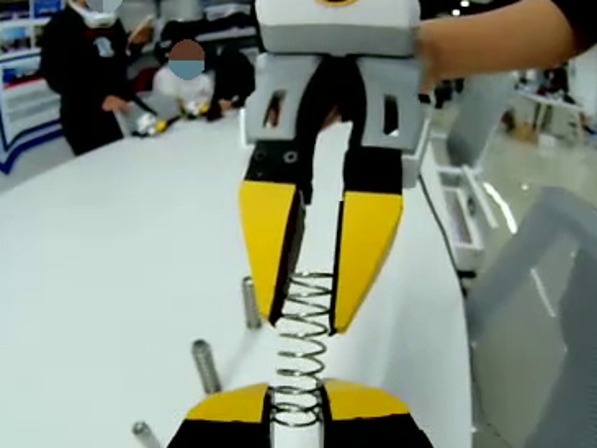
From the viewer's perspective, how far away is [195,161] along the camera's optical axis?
897mm

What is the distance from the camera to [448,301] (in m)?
0.362

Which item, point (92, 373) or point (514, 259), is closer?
point (92, 373)

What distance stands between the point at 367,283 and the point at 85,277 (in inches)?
17.34

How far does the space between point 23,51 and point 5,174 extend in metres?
0.817

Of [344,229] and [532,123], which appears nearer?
[344,229]

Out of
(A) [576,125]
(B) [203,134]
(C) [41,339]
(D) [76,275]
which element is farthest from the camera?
(A) [576,125]

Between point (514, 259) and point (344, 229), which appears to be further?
point (514, 259)

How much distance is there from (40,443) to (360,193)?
1.038ft

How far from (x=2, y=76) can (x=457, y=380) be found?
8.225 feet

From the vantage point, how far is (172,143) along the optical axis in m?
1.132

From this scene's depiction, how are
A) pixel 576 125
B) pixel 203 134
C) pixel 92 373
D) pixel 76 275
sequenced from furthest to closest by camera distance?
pixel 576 125, pixel 203 134, pixel 76 275, pixel 92 373

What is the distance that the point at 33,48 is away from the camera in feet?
5.157

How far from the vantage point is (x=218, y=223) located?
55.1cm

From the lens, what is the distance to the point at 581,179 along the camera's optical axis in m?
2.928

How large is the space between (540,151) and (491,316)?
15.648 ft

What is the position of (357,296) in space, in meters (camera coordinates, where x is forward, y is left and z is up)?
(0.105, -0.018, -0.023)

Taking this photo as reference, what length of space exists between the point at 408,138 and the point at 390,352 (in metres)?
0.237

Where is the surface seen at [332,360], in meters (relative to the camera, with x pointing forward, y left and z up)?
(0.298, -0.032, -0.124)

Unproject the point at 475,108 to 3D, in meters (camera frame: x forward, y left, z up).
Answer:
(1.165, -0.685, 0.442)

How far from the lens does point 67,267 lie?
0.431 m

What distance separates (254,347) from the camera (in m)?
0.315

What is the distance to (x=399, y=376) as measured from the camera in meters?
0.277
